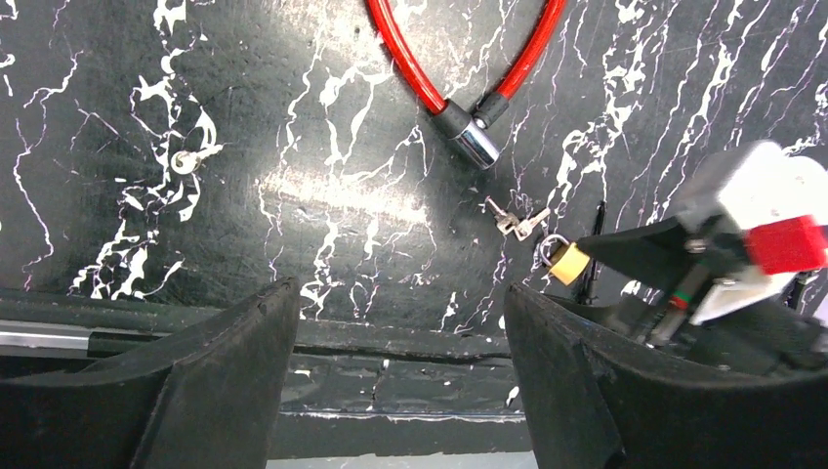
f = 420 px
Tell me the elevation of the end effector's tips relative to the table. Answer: 192mm
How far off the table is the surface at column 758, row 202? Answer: 213mm
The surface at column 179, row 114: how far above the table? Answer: 0mm
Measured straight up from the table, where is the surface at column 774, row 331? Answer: 211mm
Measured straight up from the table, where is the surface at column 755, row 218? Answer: 216mm
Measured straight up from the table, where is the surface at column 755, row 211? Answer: 215mm
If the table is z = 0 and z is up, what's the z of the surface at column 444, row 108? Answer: 16mm
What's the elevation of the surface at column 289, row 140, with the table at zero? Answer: 0mm
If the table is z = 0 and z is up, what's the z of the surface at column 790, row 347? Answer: 218mm
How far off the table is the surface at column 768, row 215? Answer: 217mm
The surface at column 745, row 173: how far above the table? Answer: 206mm
